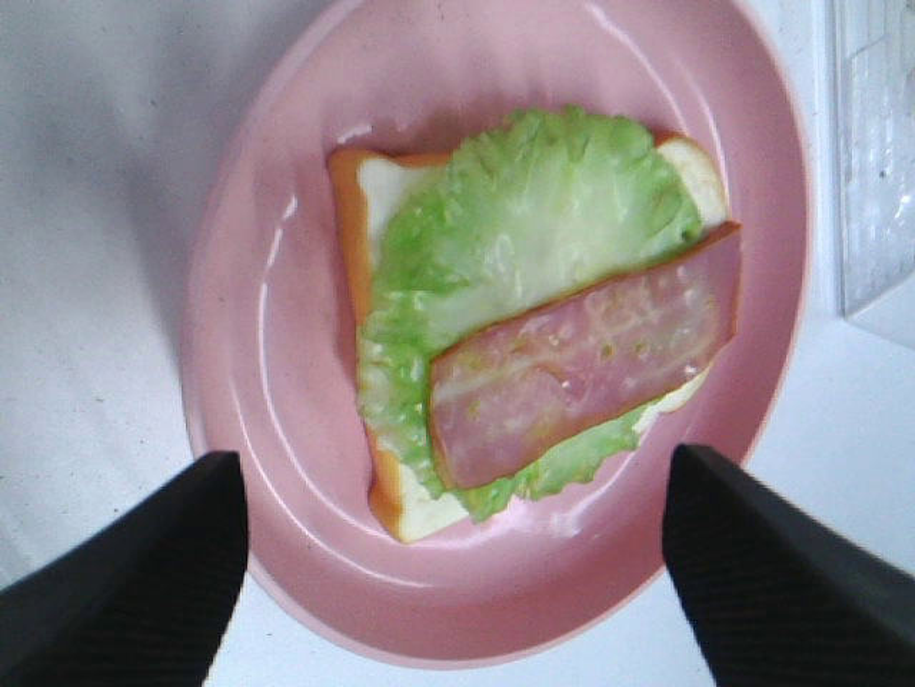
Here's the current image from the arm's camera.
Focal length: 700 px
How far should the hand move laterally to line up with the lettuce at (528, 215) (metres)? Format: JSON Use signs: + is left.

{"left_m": -0.021}

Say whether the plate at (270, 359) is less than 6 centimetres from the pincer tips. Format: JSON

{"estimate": false}

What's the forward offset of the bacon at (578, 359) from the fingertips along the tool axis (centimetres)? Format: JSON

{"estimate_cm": 8.3}

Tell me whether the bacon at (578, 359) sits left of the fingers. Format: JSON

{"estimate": false}

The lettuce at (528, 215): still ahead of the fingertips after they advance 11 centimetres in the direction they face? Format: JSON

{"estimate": false}

